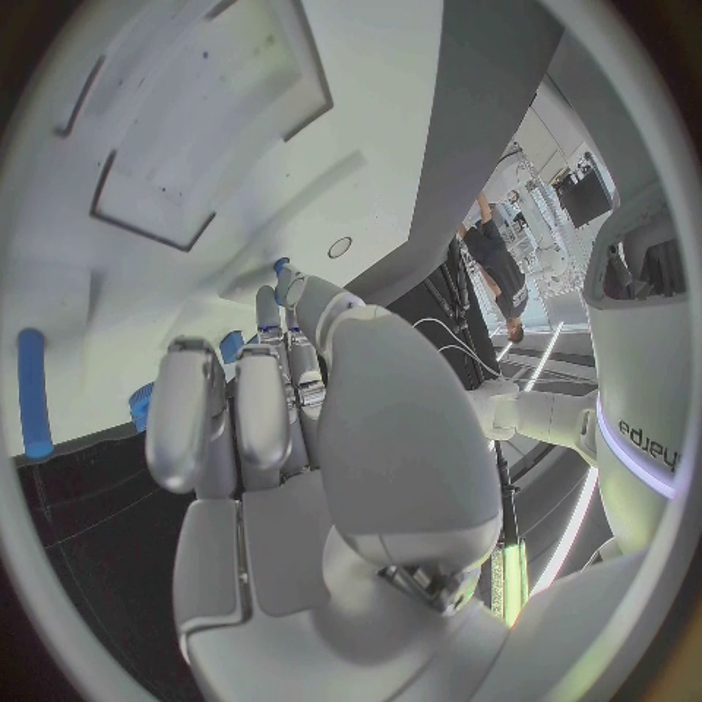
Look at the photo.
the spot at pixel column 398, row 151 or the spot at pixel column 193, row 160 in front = The spot at pixel column 193, row 160
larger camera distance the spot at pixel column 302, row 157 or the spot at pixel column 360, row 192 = The spot at pixel column 360, row 192
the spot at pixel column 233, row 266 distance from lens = 10.5cm
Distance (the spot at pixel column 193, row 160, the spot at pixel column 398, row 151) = 11.2cm
